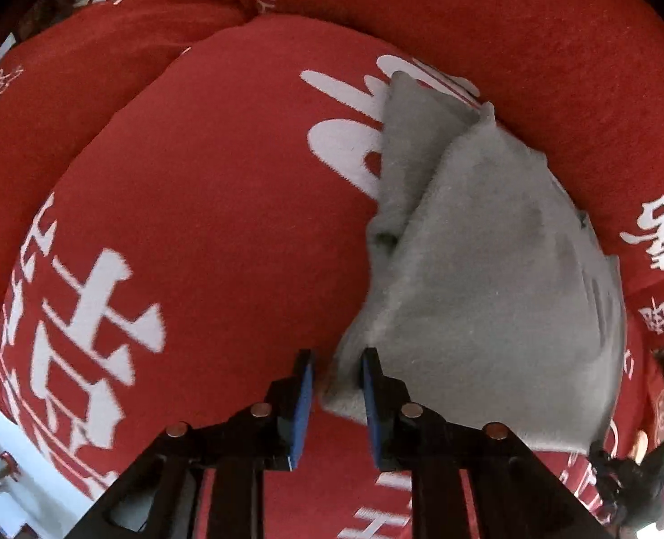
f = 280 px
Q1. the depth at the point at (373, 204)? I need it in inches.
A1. From where the picture was taken, the point at (373, 204) is about 6.2 in away.

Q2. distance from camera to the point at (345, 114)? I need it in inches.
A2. The camera is separated from the point at (345, 114) by 6.8 in.

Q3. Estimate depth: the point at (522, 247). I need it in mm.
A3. From where the picture was taken, the point at (522, 247) is about 171 mm away.

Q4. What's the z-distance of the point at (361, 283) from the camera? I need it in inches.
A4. The point at (361, 283) has a depth from the camera of 5.7 in.

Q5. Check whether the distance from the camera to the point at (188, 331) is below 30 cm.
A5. Yes

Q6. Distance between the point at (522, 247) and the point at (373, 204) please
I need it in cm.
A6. The direct distance between the point at (522, 247) and the point at (373, 204) works out to 12.1 cm.

